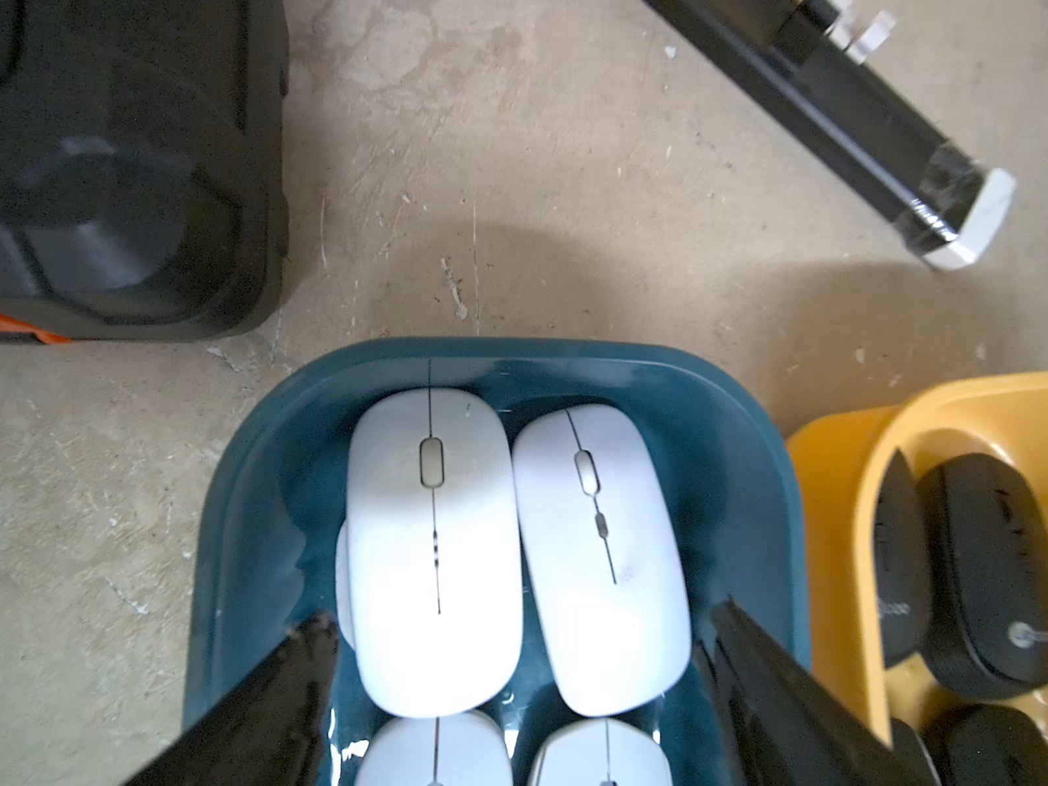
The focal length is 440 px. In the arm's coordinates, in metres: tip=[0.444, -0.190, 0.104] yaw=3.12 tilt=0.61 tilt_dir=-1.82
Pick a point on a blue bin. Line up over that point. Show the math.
Blue bin: pixel (744, 420)
Going straight down, the gripper lands at: (506, 562)
Offset right in the image ≈ 0.069 m
Offset up in the image ≈ 0.045 m
Image right, in the arm's axes = (cos(yaw), sin(yaw)) = (cos(3.12), sin(3.12)) = (-1.000, 0.022)
Image up, in the arm's axes = (-sin(yaw), cos(yaw)) = (-0.022, -1.000)
Move = offset right × image right + offset up × image up = 0.069 × (-1.000, 0.022) + 0.045 × (-0.022, -1.000) = (-0.070, -0.043) m
Goal = tip + move = (0.444, -0.190) + (-0.070, -0.043) = (0.374, -0.233) m
Length of the move = √((-0.070)² + (-0.043)²) = 0.082 m
Lined up already (within 0.02 m)? 0.082 ≥ 0.02, so no
